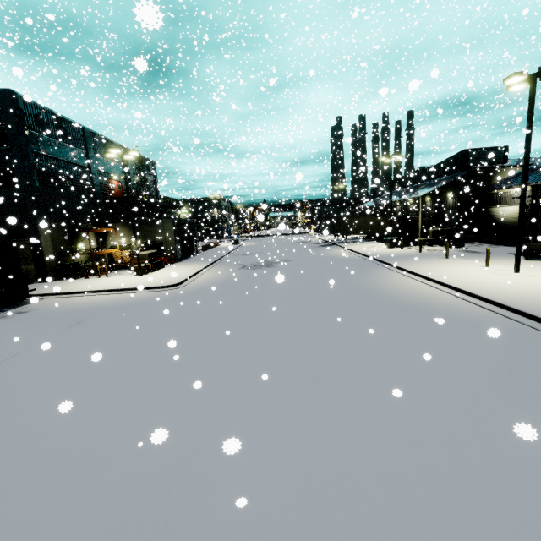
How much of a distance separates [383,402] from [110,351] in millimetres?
8525

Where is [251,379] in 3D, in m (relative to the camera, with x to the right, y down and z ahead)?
(-0.48, 2.77, 6.89)

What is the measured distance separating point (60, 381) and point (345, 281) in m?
14.1

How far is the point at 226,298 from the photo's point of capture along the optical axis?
580 inches

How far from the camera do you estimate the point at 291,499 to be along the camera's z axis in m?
3.83

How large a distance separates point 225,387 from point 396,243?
2796cm

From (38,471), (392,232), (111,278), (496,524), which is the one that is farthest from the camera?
(392,232)

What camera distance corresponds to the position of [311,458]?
14.6 ft

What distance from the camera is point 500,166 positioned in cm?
2922

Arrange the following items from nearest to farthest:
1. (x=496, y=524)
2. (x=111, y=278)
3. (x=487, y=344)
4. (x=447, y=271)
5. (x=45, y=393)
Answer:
(x=496, y=524), (x=45, y=393), (x=487, y=344), (x=447, y=271), (x=111, y=278)

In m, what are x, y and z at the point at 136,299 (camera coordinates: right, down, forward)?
(-7.91, 1.72, 15.97)

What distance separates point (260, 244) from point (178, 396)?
1792 inches

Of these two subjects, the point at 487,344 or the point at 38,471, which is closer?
the point at 38,471

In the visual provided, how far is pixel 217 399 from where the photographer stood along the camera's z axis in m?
6.17

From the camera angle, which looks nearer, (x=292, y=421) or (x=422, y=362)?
(x=292, y=421)

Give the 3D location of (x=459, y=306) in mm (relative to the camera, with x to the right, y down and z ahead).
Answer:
(7737, 1471, 11078)

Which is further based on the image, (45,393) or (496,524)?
(45,393)

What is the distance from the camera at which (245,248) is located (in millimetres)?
46156

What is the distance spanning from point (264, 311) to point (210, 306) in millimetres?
3011

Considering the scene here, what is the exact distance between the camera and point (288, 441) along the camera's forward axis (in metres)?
4.84

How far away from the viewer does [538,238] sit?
1061 cm

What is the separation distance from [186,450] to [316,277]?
48.3 feet

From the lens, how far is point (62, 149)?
84.1ft
